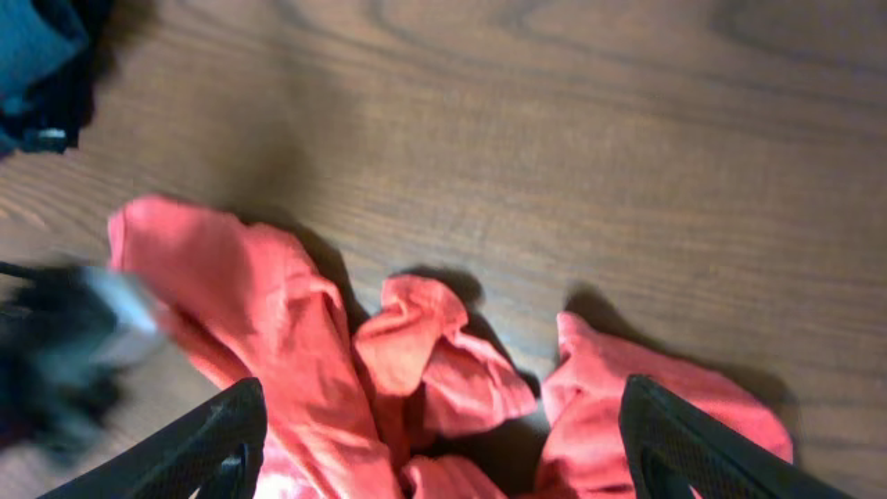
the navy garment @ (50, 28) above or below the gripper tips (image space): Above.
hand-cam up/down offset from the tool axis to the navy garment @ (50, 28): Up 8 centimeters.
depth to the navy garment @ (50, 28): 33 centimeters.
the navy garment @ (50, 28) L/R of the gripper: Left.
